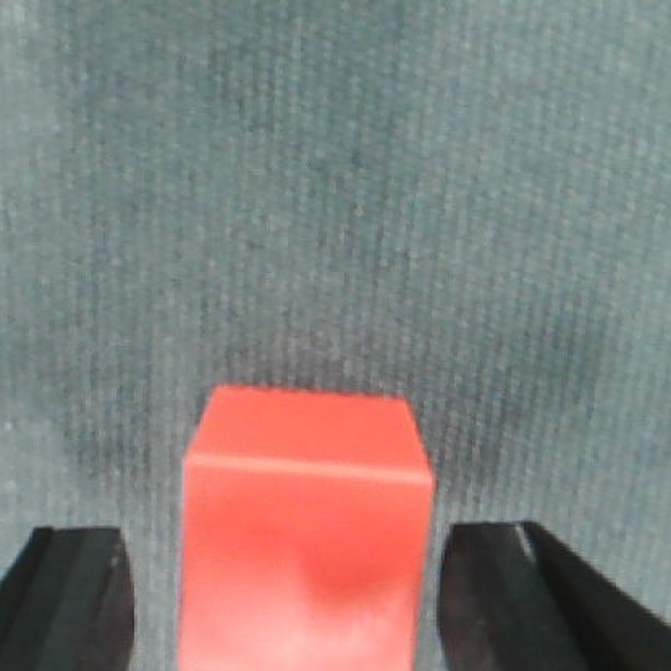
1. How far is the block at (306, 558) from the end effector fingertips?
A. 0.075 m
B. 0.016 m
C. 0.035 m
B. 0.016 m
